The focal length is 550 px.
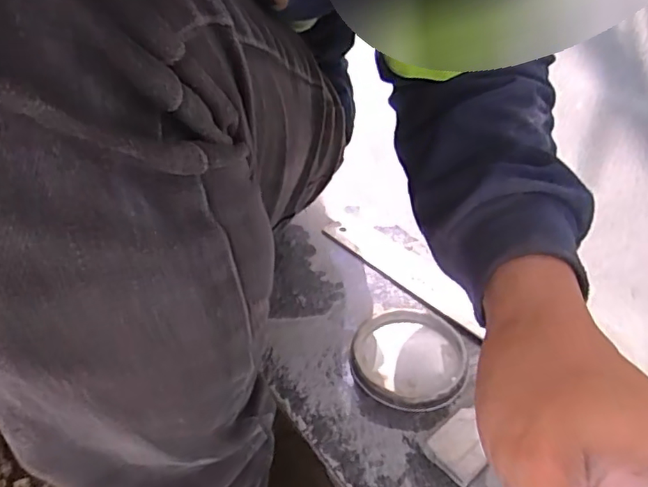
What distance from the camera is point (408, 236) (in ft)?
1.785

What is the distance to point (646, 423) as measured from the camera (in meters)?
0.172

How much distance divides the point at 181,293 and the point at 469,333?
0.325 meters

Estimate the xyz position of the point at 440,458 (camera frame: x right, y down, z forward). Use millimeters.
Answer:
(75, 139, 356)

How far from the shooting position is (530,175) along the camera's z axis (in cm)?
26.1

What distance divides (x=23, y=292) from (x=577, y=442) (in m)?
0.167

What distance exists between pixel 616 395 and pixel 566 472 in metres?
0.031

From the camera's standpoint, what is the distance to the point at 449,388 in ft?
1.308

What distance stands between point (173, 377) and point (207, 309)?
0.084ft

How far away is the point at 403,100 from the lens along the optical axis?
36.4 cm

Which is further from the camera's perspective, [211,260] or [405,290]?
[405,290]

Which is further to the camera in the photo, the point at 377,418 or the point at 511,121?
the point at 377,418

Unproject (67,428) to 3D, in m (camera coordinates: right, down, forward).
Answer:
(-0.084, 0.061, 0.179)

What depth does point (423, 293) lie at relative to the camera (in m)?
0.482

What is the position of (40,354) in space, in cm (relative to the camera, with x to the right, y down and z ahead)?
(-7.3, 2.8, 14.0)

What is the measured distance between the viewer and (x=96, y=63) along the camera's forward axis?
0.114 metres

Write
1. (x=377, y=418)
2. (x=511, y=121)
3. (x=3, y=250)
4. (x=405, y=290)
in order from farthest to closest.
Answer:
1. (x=405, y=290)
2. (x=377, y=418)
3. (x=511, y=121)
4. (x=3, y=250)

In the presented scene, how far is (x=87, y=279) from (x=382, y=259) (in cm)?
39.8

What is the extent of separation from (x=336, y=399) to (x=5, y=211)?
32.1 centimetres

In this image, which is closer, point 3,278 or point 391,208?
point 3,278

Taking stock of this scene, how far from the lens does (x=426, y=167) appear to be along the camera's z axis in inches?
12.10

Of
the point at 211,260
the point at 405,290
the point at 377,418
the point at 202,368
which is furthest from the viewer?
the point at 405,290

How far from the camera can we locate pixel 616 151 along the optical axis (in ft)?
1.892
